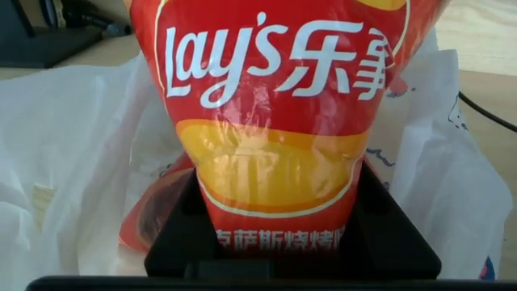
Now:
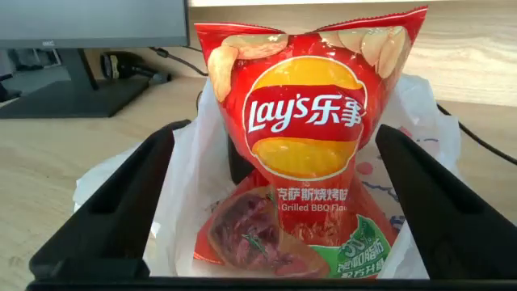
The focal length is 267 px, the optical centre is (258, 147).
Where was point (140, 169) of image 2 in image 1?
on the gripper
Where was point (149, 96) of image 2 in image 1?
[101, 49]
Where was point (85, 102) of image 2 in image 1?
[16, 50]
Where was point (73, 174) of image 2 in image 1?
out of view
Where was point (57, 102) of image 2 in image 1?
out of view
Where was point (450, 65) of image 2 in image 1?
[442, 25]
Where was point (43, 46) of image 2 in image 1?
out of view
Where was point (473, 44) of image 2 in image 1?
[470, 2]
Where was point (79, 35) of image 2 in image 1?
out of view
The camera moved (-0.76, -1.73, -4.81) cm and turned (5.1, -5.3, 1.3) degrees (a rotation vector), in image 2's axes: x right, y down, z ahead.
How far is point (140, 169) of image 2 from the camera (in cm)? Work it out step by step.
Match in image 1: it moves with the camera, so can't triangulate
Estimated depth ≈ 9.4 cm
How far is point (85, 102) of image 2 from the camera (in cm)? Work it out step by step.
Match in image 1: (16, 50)
Lens distortion: small
Corrected for the turn = (16, 50) rotated by (-5.1, 5.3, -1.3) degrees = (61, 87)
Parallax in x = 61 - 85 = -24 px
Pixels from centre = 61 - 258 = -197 px
Depth = (focal length × move right - pixels from centre × move ahead) / parallax = (267 × (-0.76) - (-197) × (-4.81)) / (-24) = (-202.92 - 947.57) / (-24) = -1150.49 / (-24) = 47.9 cm
